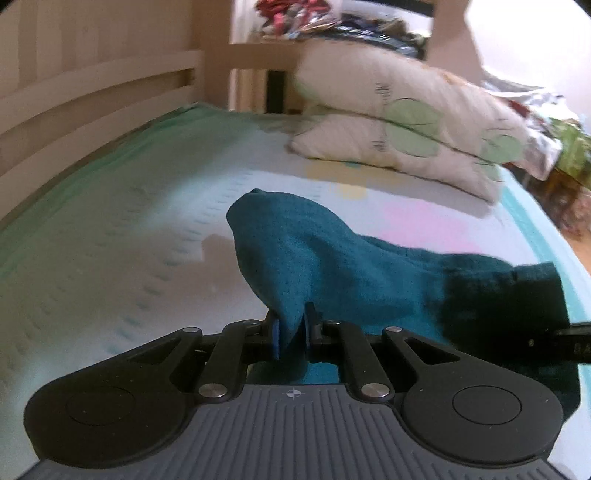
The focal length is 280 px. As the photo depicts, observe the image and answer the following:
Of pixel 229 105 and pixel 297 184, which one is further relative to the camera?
pixel 229 105

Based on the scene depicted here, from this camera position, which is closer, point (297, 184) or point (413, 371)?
point (413, 371)

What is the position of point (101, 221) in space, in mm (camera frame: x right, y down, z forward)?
(-336, -52, 387)

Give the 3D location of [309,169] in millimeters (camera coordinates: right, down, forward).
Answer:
(28, -181, 590)

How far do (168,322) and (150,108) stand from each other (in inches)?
26.67

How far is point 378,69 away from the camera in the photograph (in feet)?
1.541

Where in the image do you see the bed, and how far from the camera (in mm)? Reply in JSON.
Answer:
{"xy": [110, 229], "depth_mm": 377}

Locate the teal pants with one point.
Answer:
[332,258]

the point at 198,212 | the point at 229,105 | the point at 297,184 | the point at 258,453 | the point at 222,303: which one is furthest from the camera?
the point at 229,105

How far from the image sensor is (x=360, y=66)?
473 mm

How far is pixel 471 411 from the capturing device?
0.156 ft

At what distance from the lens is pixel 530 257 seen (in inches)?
17.25

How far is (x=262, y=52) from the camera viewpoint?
79.1 cm

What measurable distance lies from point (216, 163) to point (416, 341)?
0.581 metres

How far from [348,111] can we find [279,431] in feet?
2.098

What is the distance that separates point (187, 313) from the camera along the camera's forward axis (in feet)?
0.951

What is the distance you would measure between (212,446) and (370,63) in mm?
634

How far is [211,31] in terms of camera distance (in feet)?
2.472

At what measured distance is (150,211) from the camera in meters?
0.423
